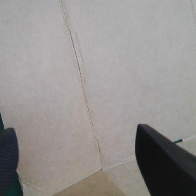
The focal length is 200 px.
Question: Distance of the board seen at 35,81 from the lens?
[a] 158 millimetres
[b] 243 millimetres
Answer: b

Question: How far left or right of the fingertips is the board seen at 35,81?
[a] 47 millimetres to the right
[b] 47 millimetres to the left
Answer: b

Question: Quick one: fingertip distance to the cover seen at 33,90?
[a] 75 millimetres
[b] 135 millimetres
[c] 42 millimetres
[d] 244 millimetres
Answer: b

